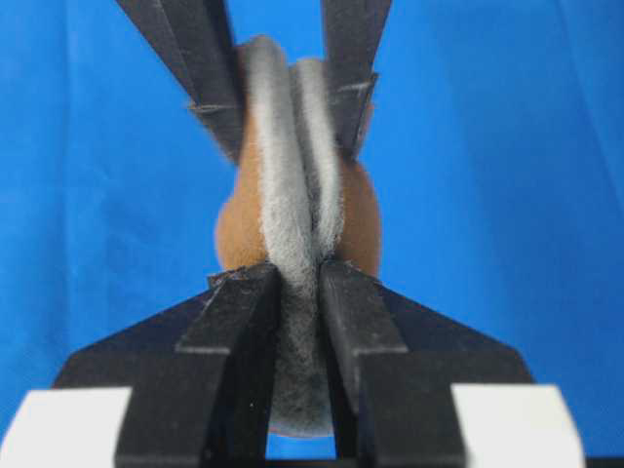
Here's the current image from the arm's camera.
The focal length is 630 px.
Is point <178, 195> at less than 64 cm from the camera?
Yes.
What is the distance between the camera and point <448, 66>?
35.5 cm, roughly.
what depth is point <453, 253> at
The depth is 31.3 cm.
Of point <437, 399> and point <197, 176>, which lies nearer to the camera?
It looks like point <437, 399> is nearer.
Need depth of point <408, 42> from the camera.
That's 36.2 cm.
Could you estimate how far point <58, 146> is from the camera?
Its depth is about 34.5 cm.
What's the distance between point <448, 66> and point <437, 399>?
approx 31.3 cm
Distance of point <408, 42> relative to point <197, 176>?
approx 14.3 cm
